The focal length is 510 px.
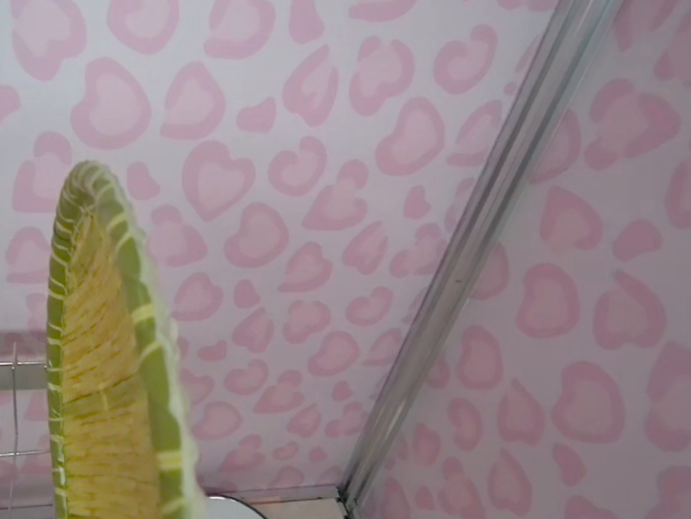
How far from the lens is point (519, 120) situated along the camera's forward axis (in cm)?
58.5

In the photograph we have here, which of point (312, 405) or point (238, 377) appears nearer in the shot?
point (238, 377)

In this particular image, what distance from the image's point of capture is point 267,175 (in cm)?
52.0

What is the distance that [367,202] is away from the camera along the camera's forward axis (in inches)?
22.96

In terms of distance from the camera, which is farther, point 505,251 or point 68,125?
point 505,251

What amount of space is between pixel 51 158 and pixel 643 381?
1.788 ft

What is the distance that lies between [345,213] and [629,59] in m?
0.258

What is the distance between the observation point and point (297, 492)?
0.773 metres

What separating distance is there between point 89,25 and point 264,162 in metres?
0.197

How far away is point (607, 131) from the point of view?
55.1 cm

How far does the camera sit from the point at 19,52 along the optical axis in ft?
1.230

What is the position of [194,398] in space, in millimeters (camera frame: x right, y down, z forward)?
(-193, 169, 619)

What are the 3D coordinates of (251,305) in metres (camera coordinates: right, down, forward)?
(-0.112, 0.050, 0.587)

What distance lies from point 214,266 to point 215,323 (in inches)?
2.84

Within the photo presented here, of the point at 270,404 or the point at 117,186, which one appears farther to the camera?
the point at 270,404

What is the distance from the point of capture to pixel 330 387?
70.8cm

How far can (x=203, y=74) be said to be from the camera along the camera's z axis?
1.477 feet

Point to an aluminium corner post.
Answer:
(483, 256)
